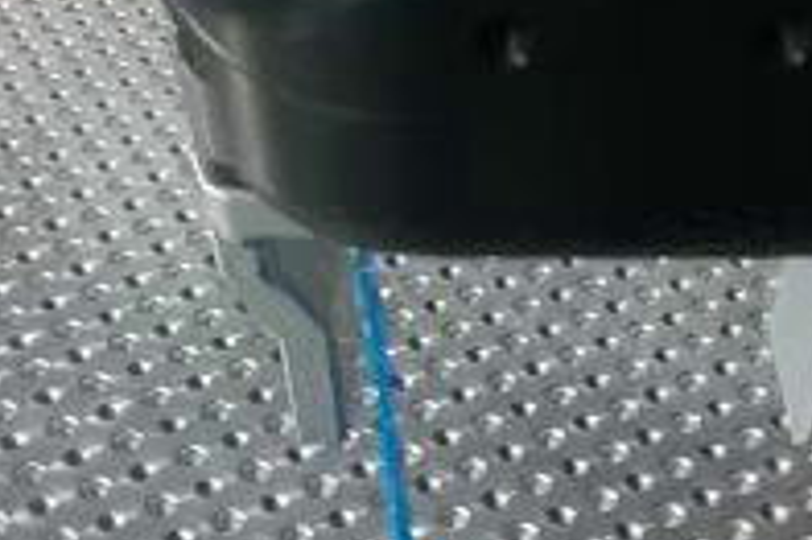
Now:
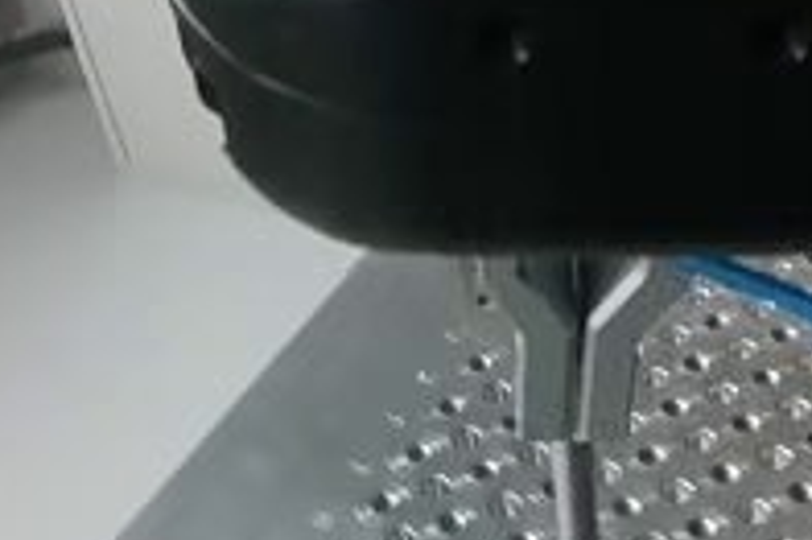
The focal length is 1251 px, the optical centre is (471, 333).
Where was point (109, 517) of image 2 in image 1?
out of view
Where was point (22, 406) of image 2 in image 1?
out of view
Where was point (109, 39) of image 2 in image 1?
out of view
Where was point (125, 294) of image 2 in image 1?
out of view
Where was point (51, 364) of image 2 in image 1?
out of view
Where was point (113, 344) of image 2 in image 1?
out of view
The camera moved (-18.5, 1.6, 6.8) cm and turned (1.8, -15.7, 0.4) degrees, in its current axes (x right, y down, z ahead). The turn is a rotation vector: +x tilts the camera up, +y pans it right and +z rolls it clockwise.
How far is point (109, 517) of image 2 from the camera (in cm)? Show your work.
Same point in image 1: out of view, so can't triangulate
Depth by eye ≈ 134.8 cm
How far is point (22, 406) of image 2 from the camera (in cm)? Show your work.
Same point in image 1: out of view, so can't triangulate
Depth by eye ≈ 149.8 cm
